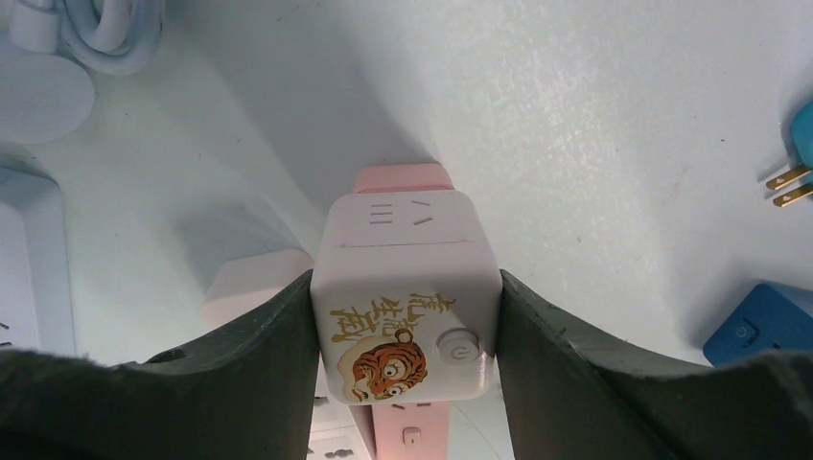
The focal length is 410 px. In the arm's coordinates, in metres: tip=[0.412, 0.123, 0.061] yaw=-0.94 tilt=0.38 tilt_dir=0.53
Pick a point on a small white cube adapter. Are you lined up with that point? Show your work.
Small white cube adapter: pixel (407, 282)
Spot straight below the gripper: (408, 279)
Error right in the image ≈ -0.001 m
Error up in the image ≈ 0.018 m
Image right, in the arm's axes = (cos(yaw), sin(yaw)) = (cos(-0.94), sin(-0.94)) = (0.590, -0.808)
Image up, in the arm's axes = (-sin(yaw), cos(yaw)) = (0.808, 0.590)
Move = error right × image right + error up × image up = -0.001 × (0.590, -0.808) + 0.018 × (0.808, 0.590) = (0.014, 0.011) m
Target = tip + move = (0.412, 0.123) + (0.014, 0.011) = (0.426, 0.134) m
Distance to move = √(0.014² + 0.011²) = 0.018 m
Lined up (within 0.02 m)? 0.018 < 0.02, so yes
